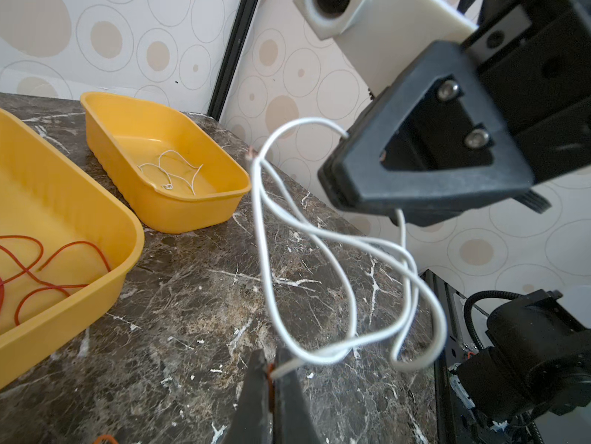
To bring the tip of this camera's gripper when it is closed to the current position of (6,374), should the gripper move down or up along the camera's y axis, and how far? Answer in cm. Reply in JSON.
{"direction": "down", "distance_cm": 3.0}

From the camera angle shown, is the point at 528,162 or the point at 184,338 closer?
the point at 528,162

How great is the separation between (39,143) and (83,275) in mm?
122

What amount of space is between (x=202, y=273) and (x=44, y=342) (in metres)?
0.15

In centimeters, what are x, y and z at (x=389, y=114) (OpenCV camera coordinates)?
(3.3, -3.6, 9.3)

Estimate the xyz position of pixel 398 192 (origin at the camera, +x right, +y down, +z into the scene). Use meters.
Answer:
(0.033, -0.009, 0.085)

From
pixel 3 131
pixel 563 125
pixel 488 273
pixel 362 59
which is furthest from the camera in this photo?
pixel 488 273

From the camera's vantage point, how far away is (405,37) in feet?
0.43

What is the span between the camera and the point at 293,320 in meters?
0.30

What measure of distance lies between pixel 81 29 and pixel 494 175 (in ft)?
2.03

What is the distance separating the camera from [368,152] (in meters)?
0.09

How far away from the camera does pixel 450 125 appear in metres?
0.11

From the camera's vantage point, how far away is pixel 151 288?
23.0cm

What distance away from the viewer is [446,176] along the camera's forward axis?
94mm

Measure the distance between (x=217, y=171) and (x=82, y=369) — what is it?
0.961ft

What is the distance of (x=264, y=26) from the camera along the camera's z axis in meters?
0.65

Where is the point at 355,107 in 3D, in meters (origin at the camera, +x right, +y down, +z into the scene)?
(0.139, -0.257, 0.613)

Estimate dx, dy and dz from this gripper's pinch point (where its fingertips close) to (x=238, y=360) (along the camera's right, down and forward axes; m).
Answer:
(-0.043, 0.069, 0.132)

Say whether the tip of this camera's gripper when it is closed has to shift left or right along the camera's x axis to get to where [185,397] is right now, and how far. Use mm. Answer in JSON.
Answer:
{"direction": "left", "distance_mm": 74}

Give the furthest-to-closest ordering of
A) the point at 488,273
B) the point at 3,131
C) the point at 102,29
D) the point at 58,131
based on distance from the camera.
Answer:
the point at 488,273, the point at 102,29, the point at 58,131, the point at 3,131

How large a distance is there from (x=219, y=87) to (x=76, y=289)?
2.202ft

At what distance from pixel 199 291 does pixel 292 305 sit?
0.385ft

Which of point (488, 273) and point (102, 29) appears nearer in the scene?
point (102, 29)

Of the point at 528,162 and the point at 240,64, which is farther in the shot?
the point at 240,64

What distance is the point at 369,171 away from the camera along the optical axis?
0.08 m

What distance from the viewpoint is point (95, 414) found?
0.15 meters

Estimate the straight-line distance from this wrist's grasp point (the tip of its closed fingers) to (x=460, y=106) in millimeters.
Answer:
120
